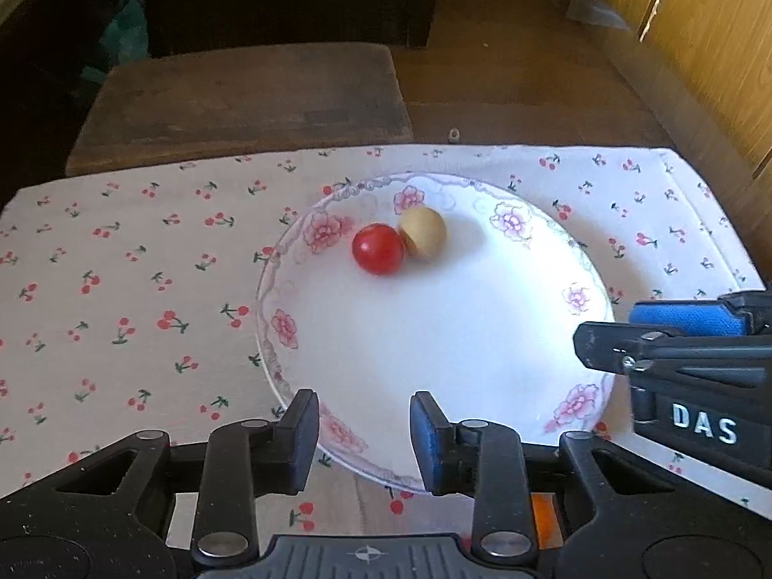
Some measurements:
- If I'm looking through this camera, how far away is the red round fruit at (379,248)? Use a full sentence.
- The distance between the lens and the red round fruit at (379,248) is 26.1 centimetres.
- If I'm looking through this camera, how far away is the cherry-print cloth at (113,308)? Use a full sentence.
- The distance between the lens and the cherry-print cloth at (113,308) is 25.9 centimetres.
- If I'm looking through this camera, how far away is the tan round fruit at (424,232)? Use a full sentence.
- The distance between the lens and the tan round fruit at (424,232) is 26.8 centimetres.
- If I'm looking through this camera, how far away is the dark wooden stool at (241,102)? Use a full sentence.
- The distance between the lens and the dark wooden stool at (241,102) is 36.5 centimetres.
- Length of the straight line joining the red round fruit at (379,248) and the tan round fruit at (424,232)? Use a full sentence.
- The vector from the red round fruit at (379,248) to the tan round fruit at (424,232) has a length of 2.8 centimetres.
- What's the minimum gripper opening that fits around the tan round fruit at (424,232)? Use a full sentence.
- For the tan round fruit at (424,232), the width is 2.5 centimetres.
